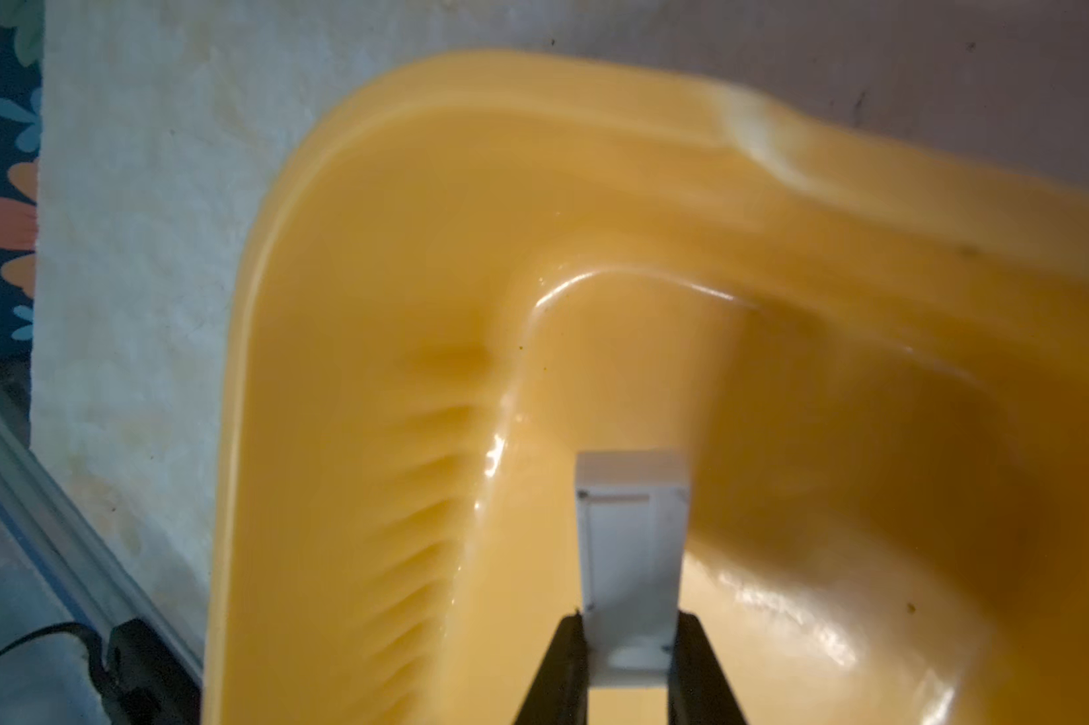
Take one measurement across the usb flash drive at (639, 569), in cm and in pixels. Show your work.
Physical span ≈ 1.7 cm
Edges: (579, 569), (680, 569)
Apparent span = 680 - 579 = 101 px
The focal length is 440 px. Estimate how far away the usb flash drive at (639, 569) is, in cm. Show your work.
Depth = focal length · physical span / apparent span = 440 · 1.7 / 101 = 7.4 cm
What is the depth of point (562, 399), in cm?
11.9
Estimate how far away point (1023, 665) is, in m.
0.091
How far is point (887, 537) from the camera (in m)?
0.096
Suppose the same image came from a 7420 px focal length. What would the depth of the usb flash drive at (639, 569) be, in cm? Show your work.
Depth = focal length · physical span / apparent span = 7420 · 1.7 / 101 = 124.9 cm
